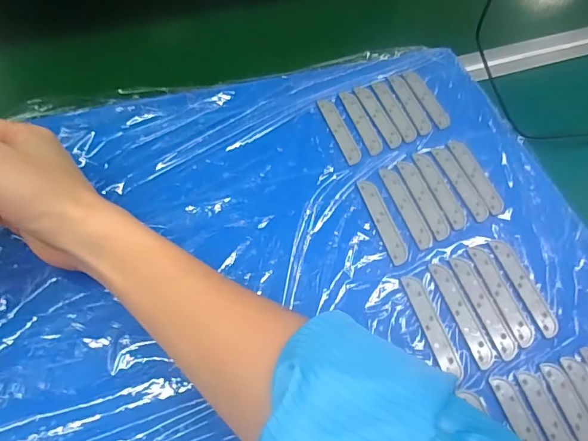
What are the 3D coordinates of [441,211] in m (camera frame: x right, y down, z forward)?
(0.119, -0.007, 0.358)

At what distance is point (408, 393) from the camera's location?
197mm

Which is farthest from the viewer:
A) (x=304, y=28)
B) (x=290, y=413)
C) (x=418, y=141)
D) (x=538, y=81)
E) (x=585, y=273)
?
(x=304, y=28)

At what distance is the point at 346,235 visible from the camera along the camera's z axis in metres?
0.342

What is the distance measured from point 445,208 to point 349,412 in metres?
0.219

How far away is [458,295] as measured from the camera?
320 millimetres

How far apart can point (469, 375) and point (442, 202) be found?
0.447ft

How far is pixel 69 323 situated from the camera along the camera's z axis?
0.970 ft

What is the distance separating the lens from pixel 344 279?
0.323 meters

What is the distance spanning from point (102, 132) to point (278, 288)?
0.204 m

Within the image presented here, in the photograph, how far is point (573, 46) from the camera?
493mm

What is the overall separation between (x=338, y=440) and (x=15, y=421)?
0.206 metres

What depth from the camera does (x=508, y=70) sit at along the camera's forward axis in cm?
46.4

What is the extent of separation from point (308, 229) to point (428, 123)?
0.532 ft

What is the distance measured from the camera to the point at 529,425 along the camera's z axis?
27.6 cm

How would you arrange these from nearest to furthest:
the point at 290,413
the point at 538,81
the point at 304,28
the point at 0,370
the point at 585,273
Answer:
the point at 290,413 → the point at 0,370 → the point at 585,273 → the point at 538,81 → the point at 304,28

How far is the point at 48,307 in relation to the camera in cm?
29.8

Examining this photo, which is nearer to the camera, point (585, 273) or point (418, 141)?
point (585, 273)

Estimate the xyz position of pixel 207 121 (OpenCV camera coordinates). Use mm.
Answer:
(-77, -88, 395)

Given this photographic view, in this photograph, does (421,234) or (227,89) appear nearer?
(421,234)

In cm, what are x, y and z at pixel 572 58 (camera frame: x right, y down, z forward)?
(30.1, -17.5, 47.9)

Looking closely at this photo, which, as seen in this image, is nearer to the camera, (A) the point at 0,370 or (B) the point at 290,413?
(B) the point at 290,413

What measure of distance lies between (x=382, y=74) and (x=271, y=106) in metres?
0.120
